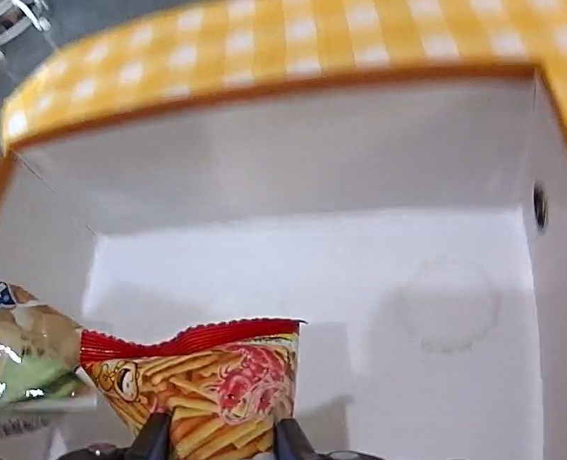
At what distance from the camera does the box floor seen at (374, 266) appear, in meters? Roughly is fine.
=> 0.30 meters
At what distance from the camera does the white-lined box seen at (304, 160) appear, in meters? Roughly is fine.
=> 0.28 meters
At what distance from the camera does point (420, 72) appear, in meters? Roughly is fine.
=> 0.23 meters
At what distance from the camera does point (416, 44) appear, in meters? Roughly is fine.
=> 0.40 meters
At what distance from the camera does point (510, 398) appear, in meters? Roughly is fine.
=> 0.24 meters
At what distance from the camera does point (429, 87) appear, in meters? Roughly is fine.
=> 0.23 meters
